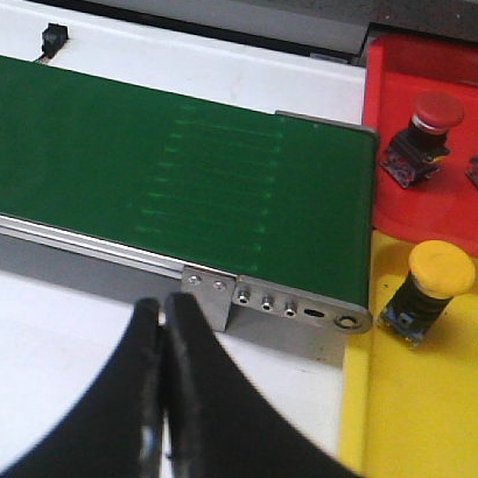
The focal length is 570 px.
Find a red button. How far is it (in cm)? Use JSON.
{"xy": [438, 110], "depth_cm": 43.1}
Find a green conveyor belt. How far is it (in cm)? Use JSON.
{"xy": [197, 181], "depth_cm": 39.1}
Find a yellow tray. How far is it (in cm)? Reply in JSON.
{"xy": [441, 408], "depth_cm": 36.3}
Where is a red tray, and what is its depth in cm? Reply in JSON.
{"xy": [443, 209], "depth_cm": 46.5}
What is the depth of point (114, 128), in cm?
42.1
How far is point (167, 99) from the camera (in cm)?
44.1
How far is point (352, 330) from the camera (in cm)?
34.1
